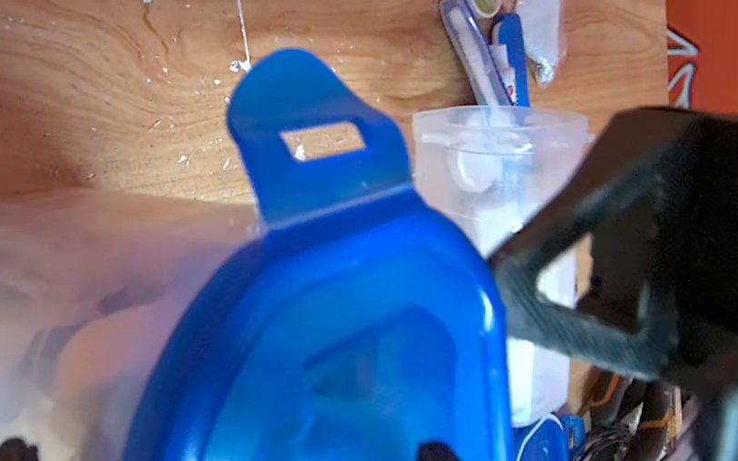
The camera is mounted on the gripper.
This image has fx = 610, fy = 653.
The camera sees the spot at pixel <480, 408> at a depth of 5 inches.
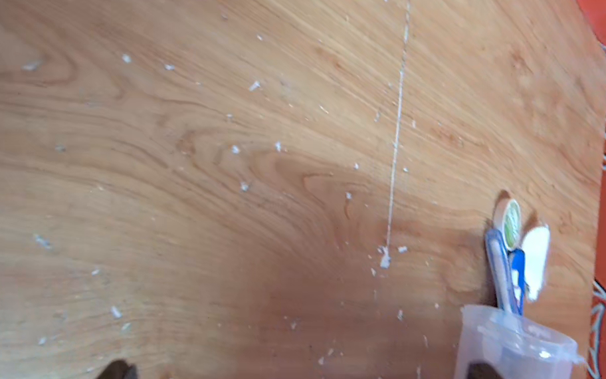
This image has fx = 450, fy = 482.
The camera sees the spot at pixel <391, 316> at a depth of 13 inches.
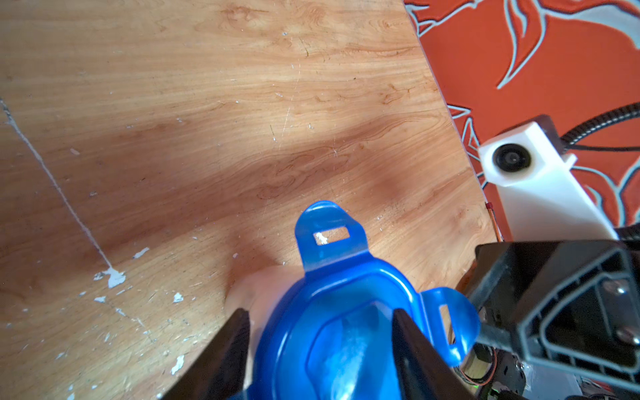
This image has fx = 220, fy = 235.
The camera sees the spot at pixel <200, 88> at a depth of 8 inches.
